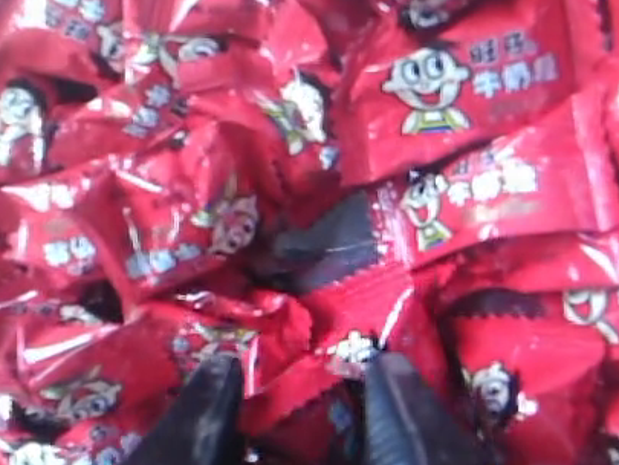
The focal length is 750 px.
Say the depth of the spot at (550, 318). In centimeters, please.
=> 12.0 centimeters.
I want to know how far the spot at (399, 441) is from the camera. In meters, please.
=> 0.095 meters.
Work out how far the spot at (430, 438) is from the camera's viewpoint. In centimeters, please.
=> 9.1 centimeters.
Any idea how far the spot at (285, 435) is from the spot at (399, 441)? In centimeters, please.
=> 2.1 centimeters.
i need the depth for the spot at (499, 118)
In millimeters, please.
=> 115 millimeters.
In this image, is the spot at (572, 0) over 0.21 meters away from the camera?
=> No.
